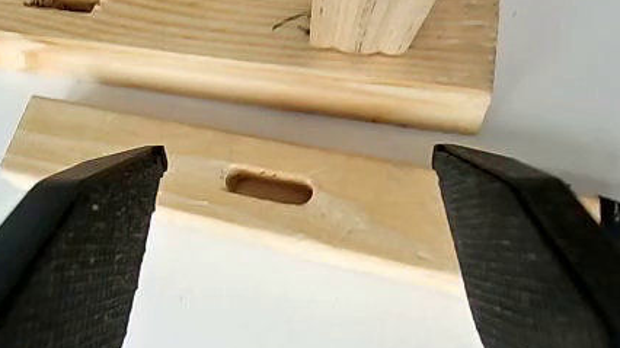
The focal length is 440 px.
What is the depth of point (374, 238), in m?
0.140
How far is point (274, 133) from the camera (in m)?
0.186
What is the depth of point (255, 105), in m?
0.188
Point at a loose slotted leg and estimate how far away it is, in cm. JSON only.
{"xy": [272, 188], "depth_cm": 15.8}
